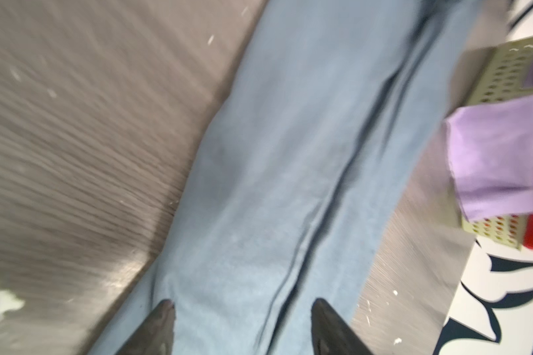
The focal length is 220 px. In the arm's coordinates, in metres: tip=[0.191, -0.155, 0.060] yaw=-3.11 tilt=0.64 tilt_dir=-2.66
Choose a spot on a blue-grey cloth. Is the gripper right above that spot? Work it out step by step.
Blue-grey cloth: pixel (326, 121)
Spot straight below the gripper: (191, 261)
Error right in the image ≈ 0.107 m
Error up in the image ≈ 0.081 m
Image right, in the arm's axes = (cos(yaw), sin(yaw)) = (cos(-3.11), sin(-3.11)) = (-1.000, -0.032)
Image up, in the arm's axes = (-sin(yaw), cos(yaw)) = (0.032, -1.000)
Move = error right × image right + error up × image up = 0.107 × (-1.000, -0.032) + 0.081 × (0.032, -1.000) = (-0.104, -0.084) m
Target = tip + move = (0.191, -0.155) + (-0.104, -0.084) = (0.087, -0.239) m
Length of the move = √((-0.104)² + (-0.084)²) = 0.134 m
Lined up (within 0.02 m)? 0.134 ≥ 0.02, so no
